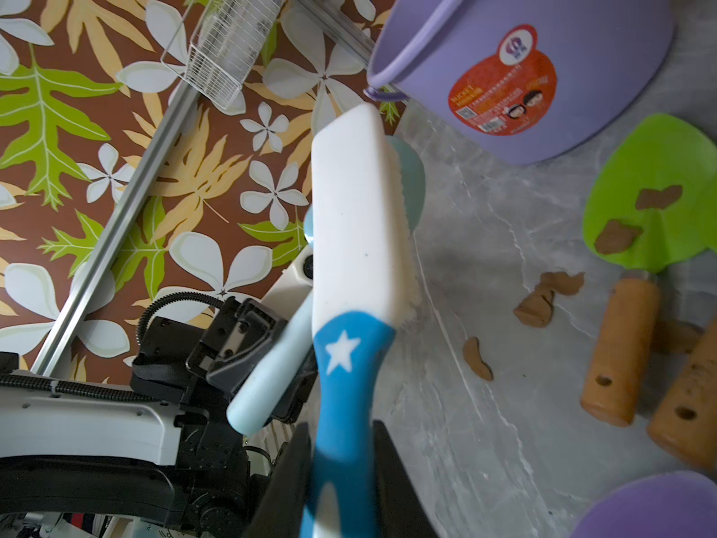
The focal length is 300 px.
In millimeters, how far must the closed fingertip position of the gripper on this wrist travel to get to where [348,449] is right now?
22

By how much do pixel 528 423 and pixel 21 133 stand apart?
0.788m

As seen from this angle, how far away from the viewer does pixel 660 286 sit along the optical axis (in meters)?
0.203

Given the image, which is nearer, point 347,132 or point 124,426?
point 347,132

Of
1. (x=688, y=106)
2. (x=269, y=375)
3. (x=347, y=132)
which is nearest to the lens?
(x=347, y=132)

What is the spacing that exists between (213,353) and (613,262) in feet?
0.991

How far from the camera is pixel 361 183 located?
4.44 inches

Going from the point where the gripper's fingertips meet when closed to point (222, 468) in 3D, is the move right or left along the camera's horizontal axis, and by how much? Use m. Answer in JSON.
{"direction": "left", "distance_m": 0.146}

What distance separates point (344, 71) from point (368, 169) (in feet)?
2.307

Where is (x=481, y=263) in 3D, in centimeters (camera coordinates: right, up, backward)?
(12.7, 0.6, -32.7)

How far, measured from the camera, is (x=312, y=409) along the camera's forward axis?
0.495 metres

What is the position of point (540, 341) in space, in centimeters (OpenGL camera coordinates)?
(13.9, -5.2, -24.5)

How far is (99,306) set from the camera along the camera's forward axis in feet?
1.742

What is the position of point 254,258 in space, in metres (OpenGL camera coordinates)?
(-0.232, 0.022, -0.650)

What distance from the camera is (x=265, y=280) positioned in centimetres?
66.6

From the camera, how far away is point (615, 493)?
0.167 m

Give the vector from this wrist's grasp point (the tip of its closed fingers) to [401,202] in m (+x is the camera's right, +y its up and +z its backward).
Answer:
(0.022, 0.072, -0.014)

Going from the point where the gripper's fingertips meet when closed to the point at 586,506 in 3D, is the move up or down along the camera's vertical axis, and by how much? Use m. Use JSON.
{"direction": "down", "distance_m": 0.078}

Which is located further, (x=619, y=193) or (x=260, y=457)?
(x=260, y=457)

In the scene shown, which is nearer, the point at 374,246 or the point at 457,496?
the point at 374,246

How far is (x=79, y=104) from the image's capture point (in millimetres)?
489

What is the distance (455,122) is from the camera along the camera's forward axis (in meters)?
0.296

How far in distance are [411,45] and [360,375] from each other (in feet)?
0.743

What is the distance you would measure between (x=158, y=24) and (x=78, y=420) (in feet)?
2.044

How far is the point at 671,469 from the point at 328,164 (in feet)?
0.737

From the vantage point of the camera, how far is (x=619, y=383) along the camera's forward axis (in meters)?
0.172

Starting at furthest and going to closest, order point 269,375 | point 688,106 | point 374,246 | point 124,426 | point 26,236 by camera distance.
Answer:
point 26,236 → point 124,426 → point 688,106 → point 269,375 → point 374,246
